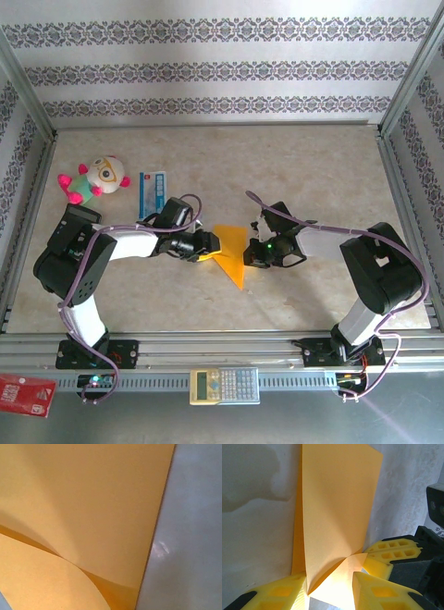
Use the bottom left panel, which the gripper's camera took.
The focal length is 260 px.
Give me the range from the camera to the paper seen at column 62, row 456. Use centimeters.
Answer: 8.9 centimeters
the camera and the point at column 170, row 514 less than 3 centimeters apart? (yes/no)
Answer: no
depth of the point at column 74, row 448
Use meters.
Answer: 0.084 meters
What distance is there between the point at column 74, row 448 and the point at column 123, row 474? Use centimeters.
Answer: 2.0 centimeters
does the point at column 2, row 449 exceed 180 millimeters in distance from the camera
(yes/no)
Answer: no
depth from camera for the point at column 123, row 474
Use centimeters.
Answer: 7.6 centimeters
